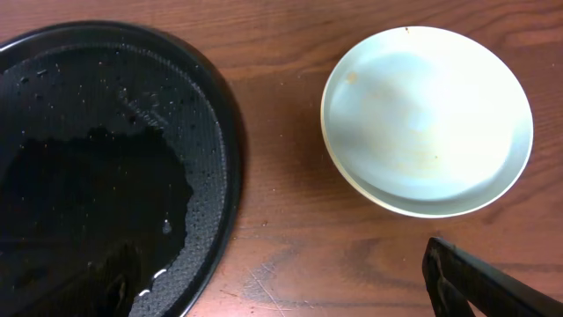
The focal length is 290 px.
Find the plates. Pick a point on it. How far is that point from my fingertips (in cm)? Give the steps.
Where the fingertips would meet: at (278, 262), depth ≈ 9.5 cm
Plates: at (426, 119), depth ≈ 28.6 cm
Forward = object depth − fingertip depth = 28.6 − 9.5 = 19.1 cm
Right of the fingertips ≈ 14.8 cm
Down from the fingertips ≈ -7.3 cm
Distance = √(forward² + right² + down²) = √(19.1² + 14.8² + (-7.3)²) = 25.2 cm
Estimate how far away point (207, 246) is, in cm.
26.1
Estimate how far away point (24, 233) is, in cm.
27.5
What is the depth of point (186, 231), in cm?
26.8
